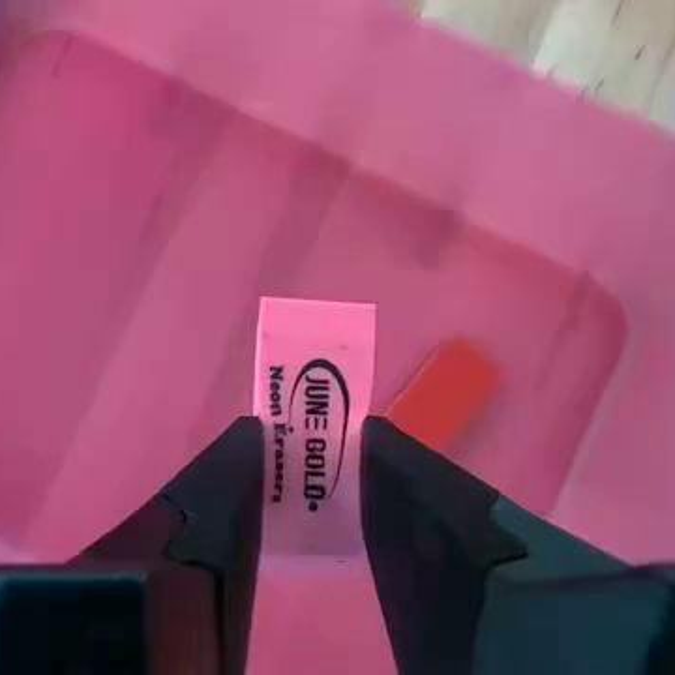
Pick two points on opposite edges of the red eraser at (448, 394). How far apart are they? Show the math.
Actual span: about 2.3 cm
Edge pixels: (418, 370), (477, 416)
Apparent span = sqrt((477 - 418)^2 + (416 - 370)^2) = 75 px
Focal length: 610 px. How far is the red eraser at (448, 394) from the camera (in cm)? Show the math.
Depth = focal length * actual span / apparent span = 610 * 2.3 / 75 = 18.7 cm
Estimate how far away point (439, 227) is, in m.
0.20
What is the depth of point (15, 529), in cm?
19.0
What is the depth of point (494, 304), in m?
0.20
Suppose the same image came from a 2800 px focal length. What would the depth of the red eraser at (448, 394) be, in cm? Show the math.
Depth = focal length * actual span / apparent span = 2800 * 2.3 / 75 = 85.9 cm
